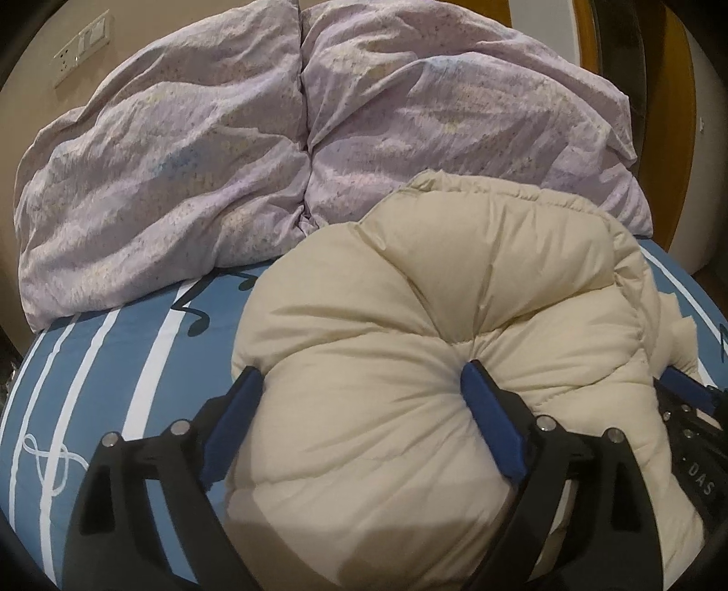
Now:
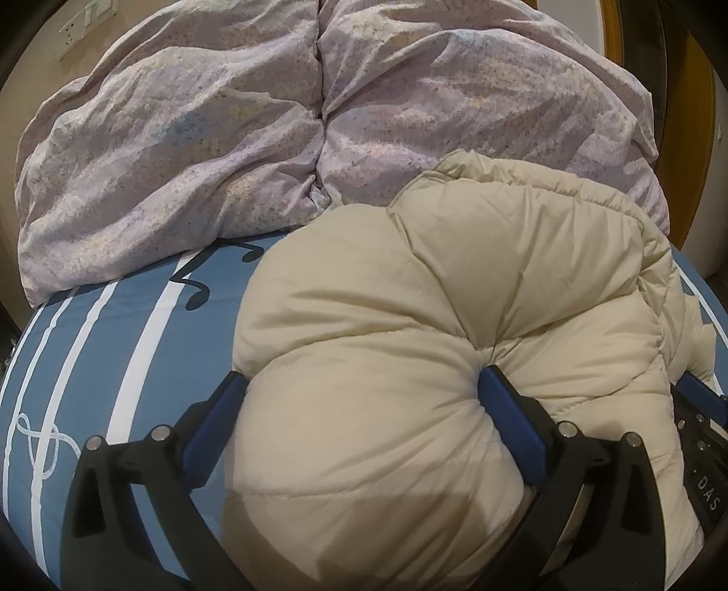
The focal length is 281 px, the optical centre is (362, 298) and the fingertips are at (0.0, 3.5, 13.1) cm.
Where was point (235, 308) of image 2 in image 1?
[233, 333]
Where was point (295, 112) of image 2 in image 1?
[282, 146]
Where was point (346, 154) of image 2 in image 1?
[331, 185]
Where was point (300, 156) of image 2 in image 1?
[289, 188]
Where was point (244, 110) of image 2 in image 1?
[235, 146]
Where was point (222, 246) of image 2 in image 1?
[219, 275]
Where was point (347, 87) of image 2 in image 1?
[330, 120]
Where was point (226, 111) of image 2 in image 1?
[218, 146]
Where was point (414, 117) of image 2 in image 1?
[393, 147]
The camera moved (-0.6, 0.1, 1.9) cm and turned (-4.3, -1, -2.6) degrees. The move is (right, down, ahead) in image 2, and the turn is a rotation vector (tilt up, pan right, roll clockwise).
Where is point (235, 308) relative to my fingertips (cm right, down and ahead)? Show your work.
Same point in image 1: (233, 333)
Lens distortion: small
Corrected for the turn = (233, 333) rotated by (4.3, 1, 2.6) degrees = (239, 306)
Parallax in x = 239 - 235 = 4 px, too small to triangulate
Estimated depth ≈ 20.7 cm
Right of the camera ≈ -10.0 cm
Down from the camera ≈ 0.8 cm
Offset = (right, down, depth) - fingertips = (-10.0, 0.8, 20.7) - (0.0, 3.5, 13.1) = (-10.0, -2.7, 7.6) cm
Is that point where the fingertips would close? no
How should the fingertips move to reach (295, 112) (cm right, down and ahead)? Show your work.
Same point in image 1: (282, 146)
Lens distortion: too large to triangulate
Estimated depth ≈ 24.2 cm
Right of the camera ≈ -7.0 cm
Down from the camera ≈ -19.5 cm
Offset = (right, down, depth) - fingertips = (-7.0, -19.5, 24.2) - (0.0, 3.5, 13.1) = (-7.0, -23.0, 11.1) cm
Is that point where the fingertips would close? no
